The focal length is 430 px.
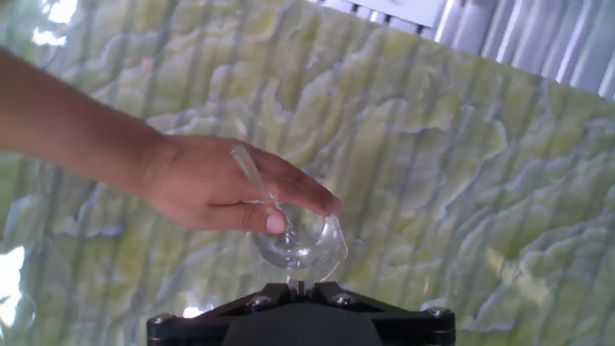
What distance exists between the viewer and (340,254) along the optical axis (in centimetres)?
54.8

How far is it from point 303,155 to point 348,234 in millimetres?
116

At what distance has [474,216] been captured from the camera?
1.812 ft

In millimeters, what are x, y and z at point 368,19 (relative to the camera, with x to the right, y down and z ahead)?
(68, -173, 506)

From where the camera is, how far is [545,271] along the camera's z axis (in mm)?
570

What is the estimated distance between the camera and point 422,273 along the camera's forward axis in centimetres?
56.0

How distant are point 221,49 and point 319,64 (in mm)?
114

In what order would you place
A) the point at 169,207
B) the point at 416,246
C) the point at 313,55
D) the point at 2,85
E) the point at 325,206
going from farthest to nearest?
the point at 416,246
the point at 313,55
the point at 325,206
the point at 169,207
the point at 2,85

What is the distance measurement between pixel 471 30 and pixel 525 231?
0.262 meters

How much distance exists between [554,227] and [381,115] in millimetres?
270

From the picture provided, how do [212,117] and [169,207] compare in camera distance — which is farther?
[212,117]

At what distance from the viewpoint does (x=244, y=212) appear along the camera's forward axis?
0.333m

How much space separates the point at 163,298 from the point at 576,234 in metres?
0.533

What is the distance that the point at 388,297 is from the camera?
562 mm

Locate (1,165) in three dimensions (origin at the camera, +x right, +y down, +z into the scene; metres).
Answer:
(-0.360, -0.004, 0.507)

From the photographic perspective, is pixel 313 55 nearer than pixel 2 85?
No

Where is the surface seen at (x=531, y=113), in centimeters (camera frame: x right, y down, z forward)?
(27.2, -6.8, 53.5)

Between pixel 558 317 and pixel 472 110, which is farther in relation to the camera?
pixel 558 317

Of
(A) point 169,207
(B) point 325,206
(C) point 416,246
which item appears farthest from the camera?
(C) point 416,246

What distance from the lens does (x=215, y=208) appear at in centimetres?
33.1

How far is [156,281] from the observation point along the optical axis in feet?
1.772

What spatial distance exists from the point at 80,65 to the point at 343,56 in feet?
0.986

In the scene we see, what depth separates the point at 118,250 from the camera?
531 mm
